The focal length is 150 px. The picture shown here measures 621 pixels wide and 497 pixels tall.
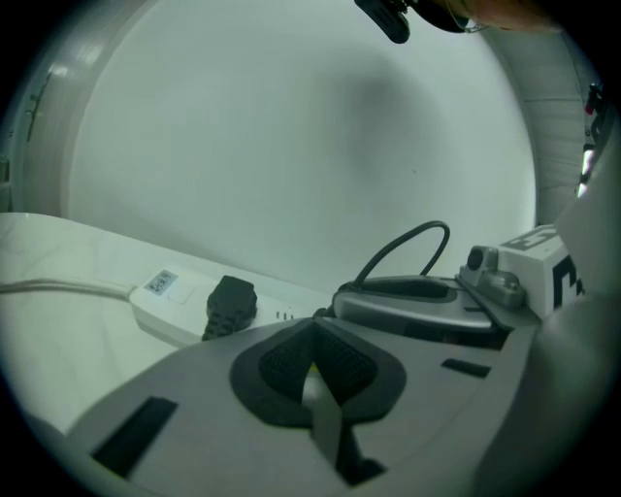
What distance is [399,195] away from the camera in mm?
192

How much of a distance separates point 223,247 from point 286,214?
98 millimetres

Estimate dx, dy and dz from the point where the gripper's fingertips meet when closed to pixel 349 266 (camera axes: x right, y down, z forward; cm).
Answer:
(5.4, -2.4, 11.8)

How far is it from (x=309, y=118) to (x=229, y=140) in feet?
0.311

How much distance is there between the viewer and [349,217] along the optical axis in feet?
0.642

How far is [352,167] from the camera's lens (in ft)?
0.552

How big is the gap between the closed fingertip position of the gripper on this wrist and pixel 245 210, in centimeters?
14.7

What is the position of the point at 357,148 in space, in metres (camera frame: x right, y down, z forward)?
(0.059, -0.126, 0.159)

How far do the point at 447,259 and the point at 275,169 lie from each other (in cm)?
38.5

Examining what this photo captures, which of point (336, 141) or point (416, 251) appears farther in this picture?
point (416, 251)

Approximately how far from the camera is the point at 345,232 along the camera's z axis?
8.03 inches

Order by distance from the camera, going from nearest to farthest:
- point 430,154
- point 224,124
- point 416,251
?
point 224,124 → point 430,154 → point 416,251

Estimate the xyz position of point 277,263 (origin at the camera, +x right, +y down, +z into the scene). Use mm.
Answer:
(-48, 23, 208)

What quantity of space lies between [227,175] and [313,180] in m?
0.104

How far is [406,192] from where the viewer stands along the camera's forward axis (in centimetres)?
19.3

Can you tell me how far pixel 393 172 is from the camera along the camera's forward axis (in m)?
0.178

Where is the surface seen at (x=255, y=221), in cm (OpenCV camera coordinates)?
(-7.0, -3.3, 17.8)

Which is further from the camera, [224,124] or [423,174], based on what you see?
[423,174]

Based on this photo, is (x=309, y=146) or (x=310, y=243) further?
(x=310, y=243)

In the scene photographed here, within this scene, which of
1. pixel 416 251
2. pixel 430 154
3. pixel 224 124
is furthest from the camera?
pixel 416 251

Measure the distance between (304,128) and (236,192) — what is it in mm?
110

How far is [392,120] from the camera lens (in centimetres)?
15.0

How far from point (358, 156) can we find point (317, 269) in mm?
168

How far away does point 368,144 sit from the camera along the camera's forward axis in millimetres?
159

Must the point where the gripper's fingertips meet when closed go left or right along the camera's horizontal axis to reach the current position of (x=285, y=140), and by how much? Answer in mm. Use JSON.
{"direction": "left", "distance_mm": 37}

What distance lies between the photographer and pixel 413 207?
0.668 ft
